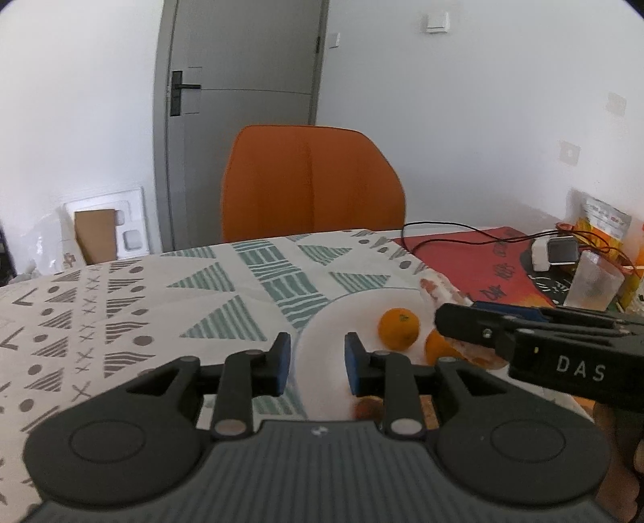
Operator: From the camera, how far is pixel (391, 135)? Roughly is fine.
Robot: The camera is 42 in from pixel (391, 135).
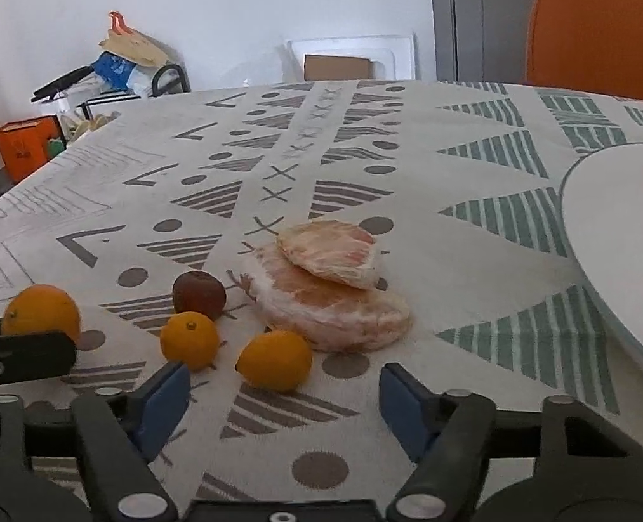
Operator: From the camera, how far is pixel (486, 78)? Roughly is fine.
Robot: The camera is 58 in from pixel (486, 78).
